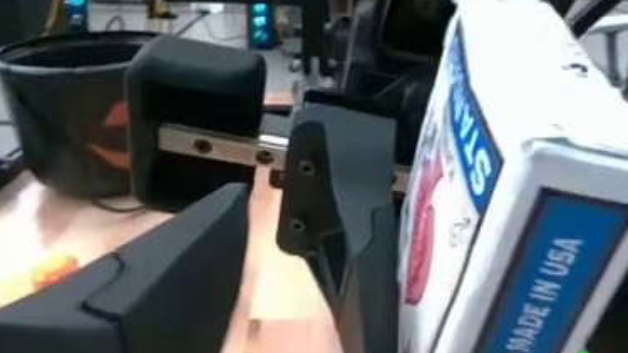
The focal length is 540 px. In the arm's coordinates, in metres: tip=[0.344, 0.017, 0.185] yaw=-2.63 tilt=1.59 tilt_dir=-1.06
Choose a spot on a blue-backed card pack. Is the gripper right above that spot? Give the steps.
Blue-backed card pack: at (545, 168)
Spot straight below the gripper: (398, 274)
Error right in the picture: about 0.012 m
Error up in the picture: about -0.042 m (measured parallel to the ground, though from here the point appears above the landing spot)
Picture right, in the arm's axes = (cos(yaw), sin(yaw)) = (cos(-2.63), sin(-2.63)) = (-0.872, -0.490)
Picture up, in the arm's axes = (-sin(yaw), cos(yaw)) = (0.490, -0.872)
Move = error right * picture right + error up * picture up = 0.012 * (-0.872, -0.490) + (-0.042) * (0.490, -0.872) = (-0.031, 0.031) m
Goal = tip + move = (0.344, 0.017) + (-0.031, 0.031) = (0.313, 0.048) m
Length of the move = sqrt((-0.031)^2 + 0.031^2) = 0.044 m
Lined up (within 0.02 m)? 0.044 >= 0.02, so no
